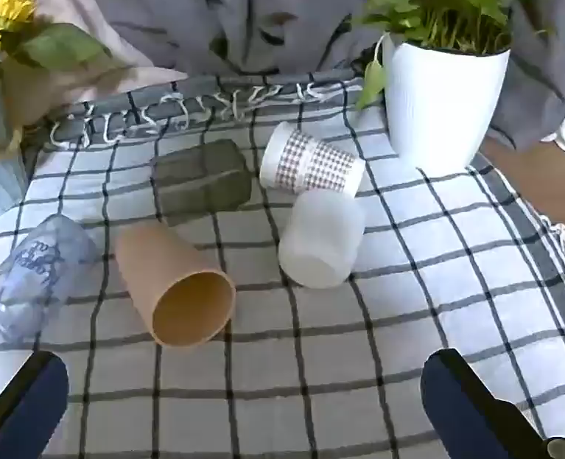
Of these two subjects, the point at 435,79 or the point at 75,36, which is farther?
the point at 75,36

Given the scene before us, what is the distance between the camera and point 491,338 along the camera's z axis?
0.346m

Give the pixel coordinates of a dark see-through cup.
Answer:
[201,180]

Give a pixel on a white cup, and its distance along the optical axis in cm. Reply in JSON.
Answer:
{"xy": [323, 247], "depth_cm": 36.1}

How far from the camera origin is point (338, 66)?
0.594 m

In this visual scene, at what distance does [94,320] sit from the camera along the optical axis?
38.0cm

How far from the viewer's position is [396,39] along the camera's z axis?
1.329 feet

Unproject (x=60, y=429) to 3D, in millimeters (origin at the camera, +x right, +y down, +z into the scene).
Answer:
(-174, 161, 305)

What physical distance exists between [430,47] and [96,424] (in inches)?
17.52

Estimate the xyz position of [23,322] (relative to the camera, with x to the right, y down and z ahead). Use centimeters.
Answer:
(-22.0, 8.1, 33.7)

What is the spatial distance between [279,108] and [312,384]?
14.95 inches

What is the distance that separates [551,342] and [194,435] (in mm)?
303

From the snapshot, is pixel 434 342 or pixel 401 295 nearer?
pixel 434 342

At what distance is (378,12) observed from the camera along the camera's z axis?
1.267 ft

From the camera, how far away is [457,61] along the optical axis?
1.256 ft

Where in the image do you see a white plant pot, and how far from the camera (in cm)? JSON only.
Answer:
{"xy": [440, 110], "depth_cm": 43.3}

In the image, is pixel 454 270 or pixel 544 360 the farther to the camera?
pixel 454 270

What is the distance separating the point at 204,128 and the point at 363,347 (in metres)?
0.361

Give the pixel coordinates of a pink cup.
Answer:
(175,287)

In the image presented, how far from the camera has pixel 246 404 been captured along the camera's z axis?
1.059 feet

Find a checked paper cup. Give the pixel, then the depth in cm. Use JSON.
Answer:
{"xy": [311, 161], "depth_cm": 43.6}

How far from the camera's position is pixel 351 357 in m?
0.347
